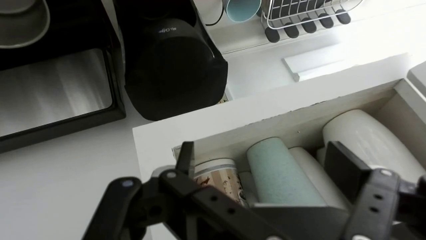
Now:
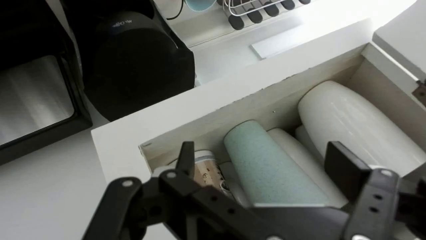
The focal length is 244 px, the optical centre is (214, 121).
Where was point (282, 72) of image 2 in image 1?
[312, 97]
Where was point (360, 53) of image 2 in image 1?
[393, 87]
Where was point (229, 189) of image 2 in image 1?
[245, 198]
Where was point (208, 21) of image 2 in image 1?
[244, 30]
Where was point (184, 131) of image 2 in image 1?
[213, 140]
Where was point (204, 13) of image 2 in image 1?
[242, 22]
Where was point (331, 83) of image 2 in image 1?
[359, 112]
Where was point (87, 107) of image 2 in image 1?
[123, 100]
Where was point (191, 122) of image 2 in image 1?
[220, 133]
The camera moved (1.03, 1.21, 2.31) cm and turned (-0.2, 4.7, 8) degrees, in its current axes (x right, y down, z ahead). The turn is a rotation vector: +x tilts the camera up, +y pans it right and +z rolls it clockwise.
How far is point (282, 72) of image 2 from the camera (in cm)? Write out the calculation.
In image 1: (312, 97)
Lens distortion: small
With the camera's turn undone = (312, 97) rotated by (0.2, -4.7, -8) degrees = (285, 85)
Shift in y = 85 − 72 = 13 px
Pixels from centre = 85 − 121 = -36 px
Depth = (focal length × move down − pixels from centre × move ahead) ÷ shift = (244 × 1.21 − (-36) × 2.31) ÷ 13 = (295.24 − (-83.16)) ÷ 13 = 378.4 ÷ 13 = 29.1 cm
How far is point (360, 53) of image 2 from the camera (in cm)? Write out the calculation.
In image 1: (393, 87)
Lens distortion: small
With the camera's turn undone = (393, 87) rotated by (0.2, -4.7, -8) degrees = (358, 66)
Shift in y = 66 − 53 = 13 px
Pixels from centre = 66 − 121 = -55 px
Depth = (focal length × move down − pixels from centre × move ahead) ÷ shift = (244 × 1.21 − (-55) × 2.31) ÷ 13 = (295.24 − (-127.05)) ÷ 13 = 422.29 ÷ 13 = 32.5 cm
